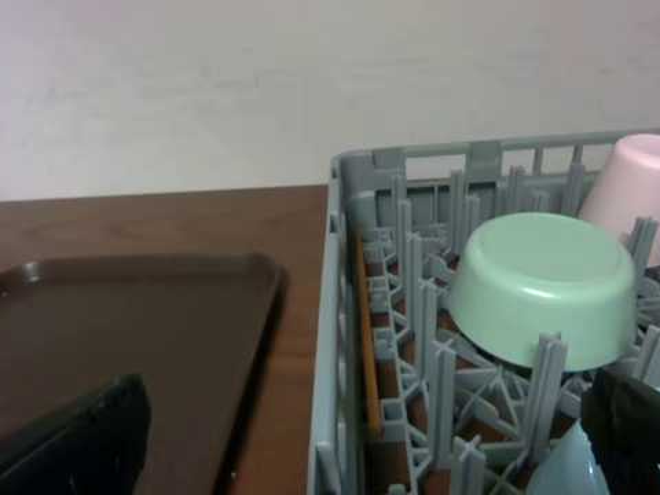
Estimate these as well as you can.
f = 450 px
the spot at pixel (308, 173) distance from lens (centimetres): 62
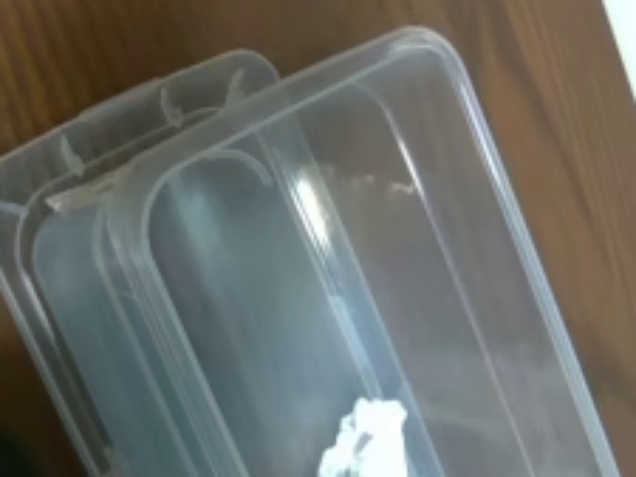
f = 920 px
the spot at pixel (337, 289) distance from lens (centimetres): 39
